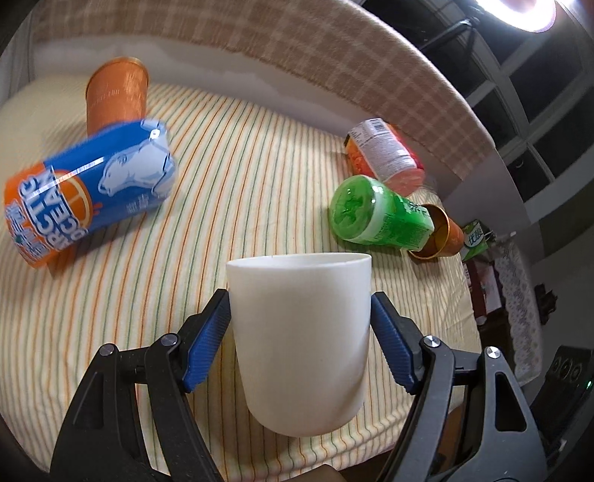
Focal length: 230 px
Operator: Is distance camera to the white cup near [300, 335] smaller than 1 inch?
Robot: No.
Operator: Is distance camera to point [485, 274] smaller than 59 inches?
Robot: Yes.
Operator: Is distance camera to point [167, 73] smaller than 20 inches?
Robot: Yes.
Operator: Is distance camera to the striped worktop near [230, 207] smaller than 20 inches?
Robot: Yes.
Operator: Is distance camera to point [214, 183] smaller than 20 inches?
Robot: Yes.
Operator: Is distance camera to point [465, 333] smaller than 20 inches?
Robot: Yes.
